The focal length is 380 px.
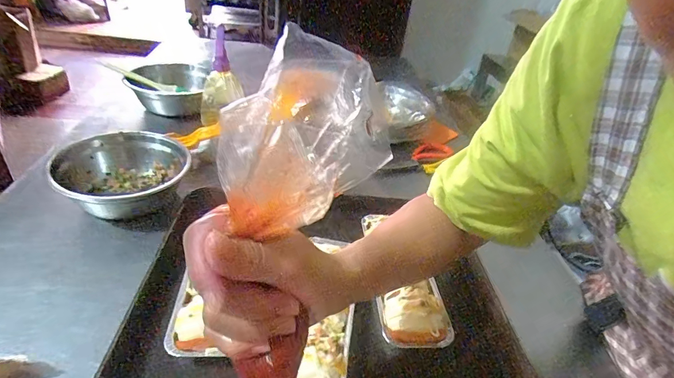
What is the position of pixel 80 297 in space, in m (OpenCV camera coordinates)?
(-0.280, 0.118, 0.416)

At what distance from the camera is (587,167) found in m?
0.259

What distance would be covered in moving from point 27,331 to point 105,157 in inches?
10.37

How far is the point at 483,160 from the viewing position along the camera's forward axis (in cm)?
31.5

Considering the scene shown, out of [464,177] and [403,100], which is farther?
[403,100]

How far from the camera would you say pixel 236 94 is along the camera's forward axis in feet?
2.488

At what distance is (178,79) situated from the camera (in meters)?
0.834

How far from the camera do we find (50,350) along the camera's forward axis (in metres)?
0.362

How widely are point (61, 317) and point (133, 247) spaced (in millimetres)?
105

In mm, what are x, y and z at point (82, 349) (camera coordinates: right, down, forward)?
(-244, 154, 366)

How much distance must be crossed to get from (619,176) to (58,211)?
24.34 inches

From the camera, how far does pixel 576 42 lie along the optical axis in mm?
229

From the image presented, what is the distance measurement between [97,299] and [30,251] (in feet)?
0.402

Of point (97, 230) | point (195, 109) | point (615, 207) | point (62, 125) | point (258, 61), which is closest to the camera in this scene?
point (615, 207)

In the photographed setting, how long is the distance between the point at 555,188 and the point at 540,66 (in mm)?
93

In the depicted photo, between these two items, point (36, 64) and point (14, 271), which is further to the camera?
point (36, 64)

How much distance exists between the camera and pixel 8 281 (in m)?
0.423

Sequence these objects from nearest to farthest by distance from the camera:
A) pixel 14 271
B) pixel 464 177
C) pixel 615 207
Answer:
pixel 615 207 → pixel 464 177 → pixel 14 271

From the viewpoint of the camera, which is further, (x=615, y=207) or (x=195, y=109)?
(x=195, y=109)

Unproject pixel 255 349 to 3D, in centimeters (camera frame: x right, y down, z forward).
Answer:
(-4.6, 9.1, 21.6)

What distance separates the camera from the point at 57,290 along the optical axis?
0.418 m

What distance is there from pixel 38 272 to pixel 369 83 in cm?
45.0

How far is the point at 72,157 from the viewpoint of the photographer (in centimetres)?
53.3
